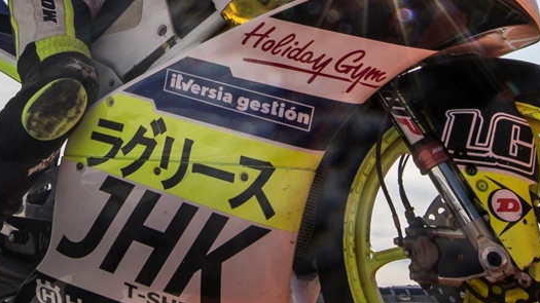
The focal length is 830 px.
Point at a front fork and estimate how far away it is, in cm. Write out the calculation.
Location: (463, 212)
Edge pixels: (382, 89), (510, 287)
Span in the image = √((510 − 382)² + (287 − 89)²) = 236 px
Real span ≈ 33.4 cm
Depth = focal length × real span / span in the image = 830 × 33.4 / 236 = 117.5 cm
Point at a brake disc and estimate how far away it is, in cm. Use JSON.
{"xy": [518, 302], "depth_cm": 113.3}
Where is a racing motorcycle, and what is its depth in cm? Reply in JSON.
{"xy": [347, 203], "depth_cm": 133.8}
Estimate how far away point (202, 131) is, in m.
1.32
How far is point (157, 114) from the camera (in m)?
1.36
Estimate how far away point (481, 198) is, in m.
1.20
